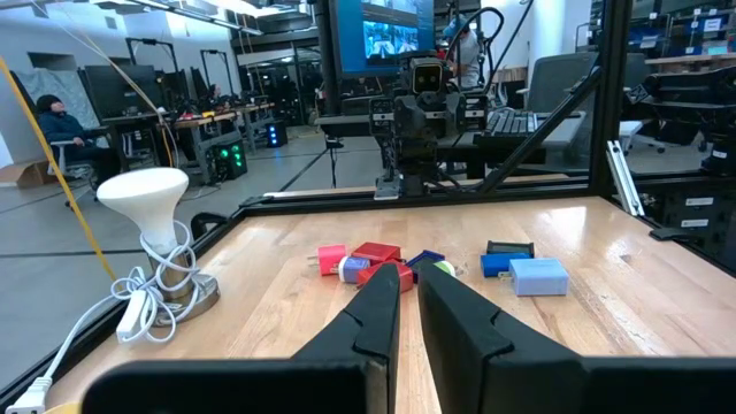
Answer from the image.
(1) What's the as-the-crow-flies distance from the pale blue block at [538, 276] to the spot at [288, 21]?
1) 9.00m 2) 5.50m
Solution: 2
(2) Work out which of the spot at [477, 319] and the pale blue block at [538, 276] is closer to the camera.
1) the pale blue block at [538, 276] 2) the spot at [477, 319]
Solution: 2
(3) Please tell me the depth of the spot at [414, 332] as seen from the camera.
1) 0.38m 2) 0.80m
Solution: 1
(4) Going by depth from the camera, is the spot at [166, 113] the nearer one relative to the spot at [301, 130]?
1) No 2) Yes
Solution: 2
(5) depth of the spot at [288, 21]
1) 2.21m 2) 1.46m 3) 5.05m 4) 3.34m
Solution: 3
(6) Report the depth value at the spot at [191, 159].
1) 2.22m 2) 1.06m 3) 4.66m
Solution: 3
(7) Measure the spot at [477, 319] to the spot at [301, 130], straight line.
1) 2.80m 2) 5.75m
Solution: 2
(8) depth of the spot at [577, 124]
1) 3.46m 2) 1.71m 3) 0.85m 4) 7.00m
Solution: 3
